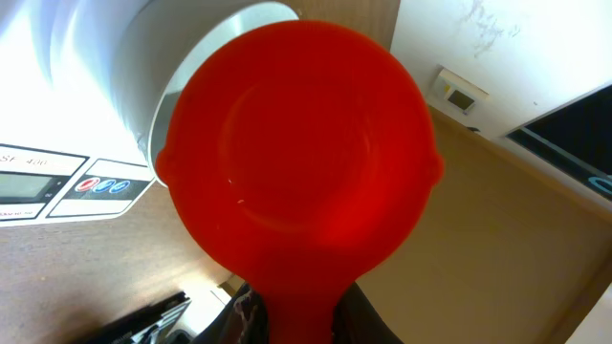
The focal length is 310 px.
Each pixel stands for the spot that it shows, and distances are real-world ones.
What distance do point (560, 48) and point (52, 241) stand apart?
697 mm

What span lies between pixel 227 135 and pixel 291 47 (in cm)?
2.9

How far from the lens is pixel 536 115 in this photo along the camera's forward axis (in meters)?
0.680

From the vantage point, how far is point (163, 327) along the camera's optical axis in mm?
545

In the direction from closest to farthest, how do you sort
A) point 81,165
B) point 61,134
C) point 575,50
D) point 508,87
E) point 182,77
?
1. point 182,77
2. point 61,134
3. point 81,165
4. point 575,50
5. point 508,87

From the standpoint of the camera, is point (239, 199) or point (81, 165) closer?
point (239, 199)

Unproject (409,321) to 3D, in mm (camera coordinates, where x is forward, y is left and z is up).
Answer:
(920, -308, -444)

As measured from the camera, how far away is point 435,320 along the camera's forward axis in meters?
0.911

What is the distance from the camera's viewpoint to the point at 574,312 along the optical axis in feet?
2.840

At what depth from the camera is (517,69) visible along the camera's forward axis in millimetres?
581

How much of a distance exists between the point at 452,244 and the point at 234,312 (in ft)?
3.235

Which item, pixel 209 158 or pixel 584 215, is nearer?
pixel 209 158

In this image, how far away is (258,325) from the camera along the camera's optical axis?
7.0cm

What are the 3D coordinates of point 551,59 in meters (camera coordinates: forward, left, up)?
(0.516, -0.411, 0.190)

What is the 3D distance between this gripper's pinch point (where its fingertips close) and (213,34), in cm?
10.2

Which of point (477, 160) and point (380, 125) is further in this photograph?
point (477, 160)

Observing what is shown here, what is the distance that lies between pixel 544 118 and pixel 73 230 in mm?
846

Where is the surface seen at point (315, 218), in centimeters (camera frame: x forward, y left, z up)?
(8.7, -0.2, -1.3)

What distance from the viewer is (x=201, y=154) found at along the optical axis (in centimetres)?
8.3

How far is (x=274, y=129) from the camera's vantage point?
85mm

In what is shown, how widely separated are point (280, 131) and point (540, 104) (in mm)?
754

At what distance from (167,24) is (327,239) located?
0.381 ft

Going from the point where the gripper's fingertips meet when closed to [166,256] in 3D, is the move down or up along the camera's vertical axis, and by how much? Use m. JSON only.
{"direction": "down", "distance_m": 0.089}

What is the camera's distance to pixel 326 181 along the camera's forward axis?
3.42 inches

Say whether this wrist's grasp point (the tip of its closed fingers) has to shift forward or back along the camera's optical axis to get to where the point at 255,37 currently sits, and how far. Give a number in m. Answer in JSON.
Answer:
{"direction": "back", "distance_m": 0.018}

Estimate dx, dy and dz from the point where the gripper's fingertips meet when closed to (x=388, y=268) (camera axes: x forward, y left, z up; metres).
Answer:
(0.837, -0.248, -0.256)

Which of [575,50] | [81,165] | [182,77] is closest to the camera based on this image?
[182,77]
